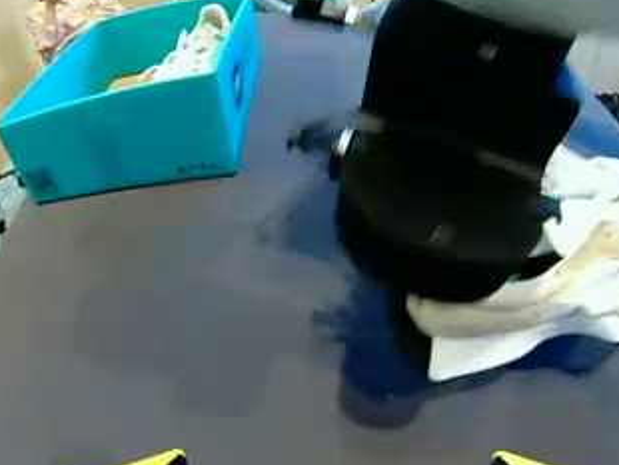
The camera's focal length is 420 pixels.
What is the distance between the camera and the spot at pixel (438, 378) (meters)?
Approx. 0.264m
Who's closer to the camera, the spot at pixel (196, 276) or the spot at pixel (152, 180)?
The spot at pixel (196, 276)
Has the spot at pixel (78, 272) got more than 0.66m of space between it and the camera? Reply YES or NO.
NO
Say which is more distant from the camera: the spot at pixel (304, 418) or the spot at pixel (220, 224).
The spot at pixel (220, 224)
What depth does the camera see the spot at pixel (462, 372) at (meters)?
Approx. 0.261m
